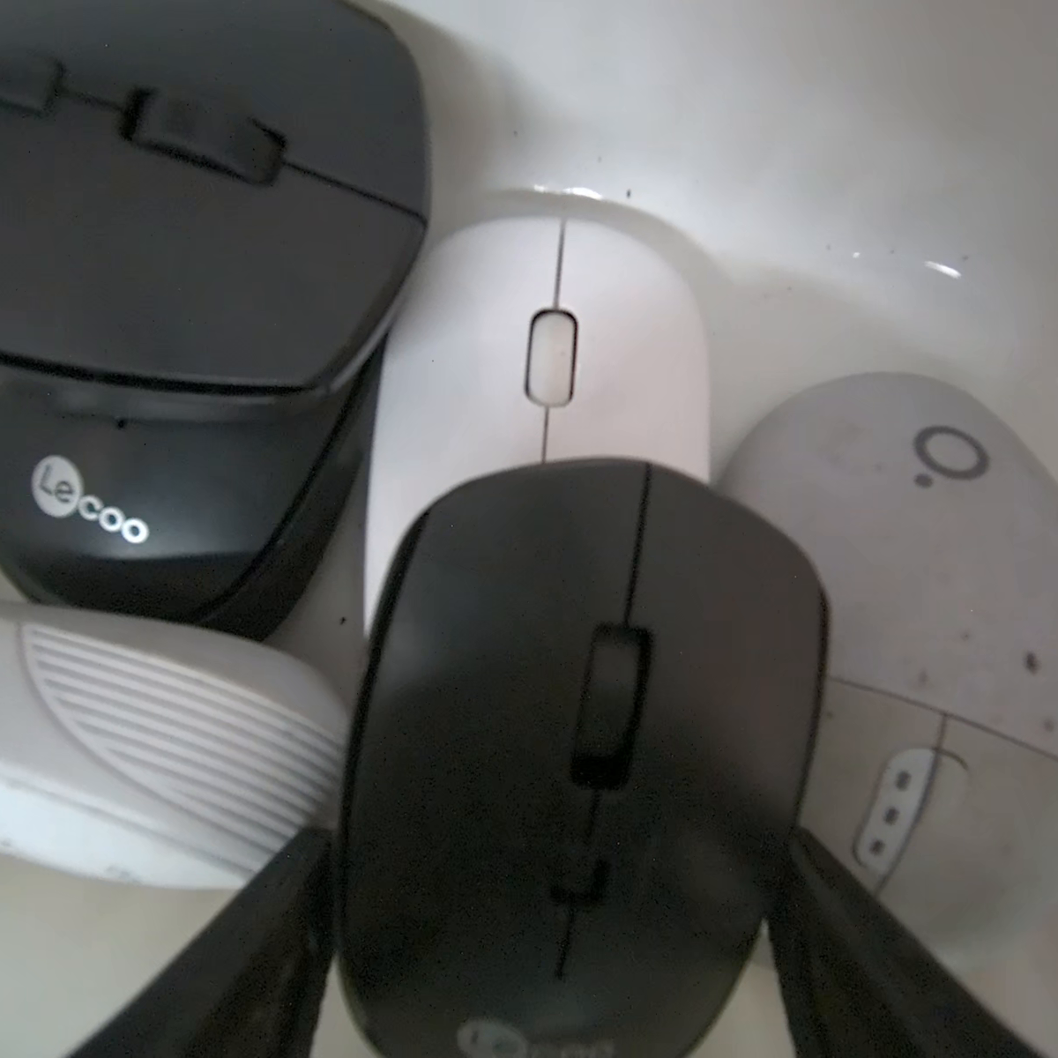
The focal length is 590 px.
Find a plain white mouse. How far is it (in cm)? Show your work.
Position in the image: (547, 350)
Opposite edges: (376, 420), (708, 420)
Size in the image = 708 - 376 = 332 px
Actual size ≈ 5.6 cm
Distance from the camera = focal length * actual size / size in the image = 590 * 5.6 / 332 = 10.0 cm
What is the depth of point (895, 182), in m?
0.101
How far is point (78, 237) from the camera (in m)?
0.081
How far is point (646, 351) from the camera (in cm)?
10.1
